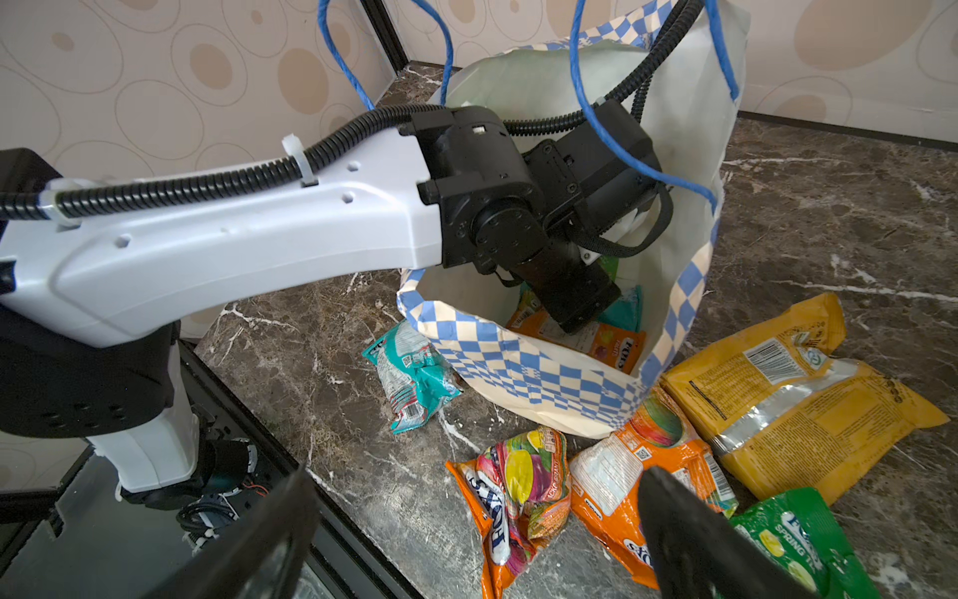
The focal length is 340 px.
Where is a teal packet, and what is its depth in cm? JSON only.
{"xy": [417, 377], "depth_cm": 39.7}
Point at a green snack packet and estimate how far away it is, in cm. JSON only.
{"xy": [790, 525], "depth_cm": 27.2}
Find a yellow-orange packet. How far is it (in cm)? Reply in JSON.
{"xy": [800, 417], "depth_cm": 31.0}
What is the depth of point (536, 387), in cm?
24.3
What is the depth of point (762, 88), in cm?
47.7
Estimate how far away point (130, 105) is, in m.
0.478
